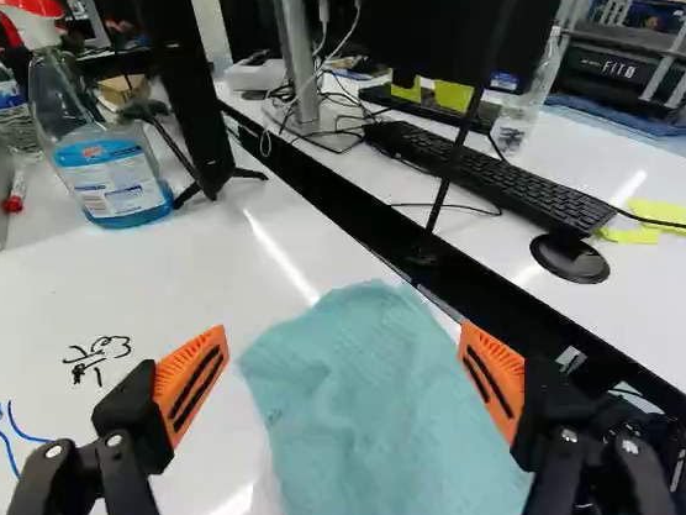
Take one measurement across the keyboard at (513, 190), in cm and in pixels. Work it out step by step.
Physical size ≈ 42.1 cm
Endpoints: (365, 132), (600, 225)
Apparent size = √((600 - 365)² + (225 - 132)²) = 253 px
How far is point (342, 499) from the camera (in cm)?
19.2
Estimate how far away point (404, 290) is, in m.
0.289
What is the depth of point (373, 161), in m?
0.552
